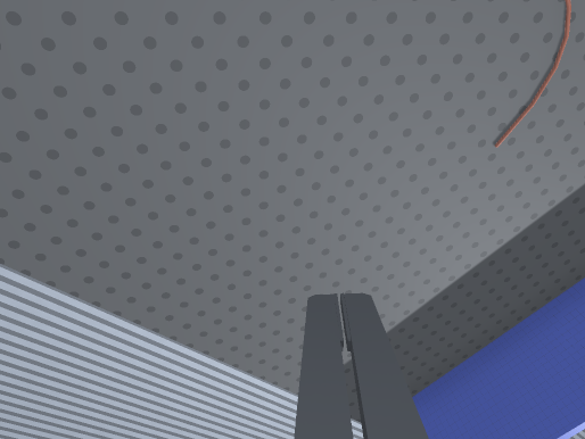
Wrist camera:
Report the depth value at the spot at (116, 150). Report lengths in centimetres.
About 36.1 centimetres.
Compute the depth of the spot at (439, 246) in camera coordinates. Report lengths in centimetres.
About 51.7 centimetres.
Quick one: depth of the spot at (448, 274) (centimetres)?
About 55.1 centimetres.
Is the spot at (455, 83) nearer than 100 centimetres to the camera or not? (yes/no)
Yes.
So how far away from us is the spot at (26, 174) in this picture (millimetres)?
About 356 millimetres.
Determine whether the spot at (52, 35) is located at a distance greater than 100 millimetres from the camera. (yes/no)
Yes.
